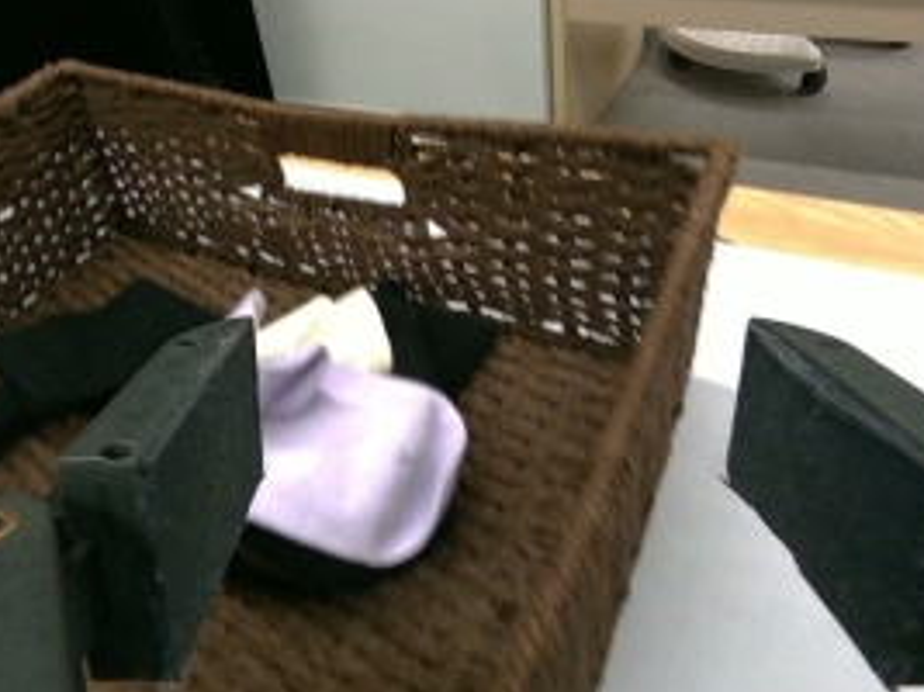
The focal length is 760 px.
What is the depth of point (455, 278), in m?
0.385
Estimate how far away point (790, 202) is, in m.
0.450
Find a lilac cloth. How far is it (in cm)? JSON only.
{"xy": [365, 430], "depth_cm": 28.9}
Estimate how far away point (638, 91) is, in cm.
189.8
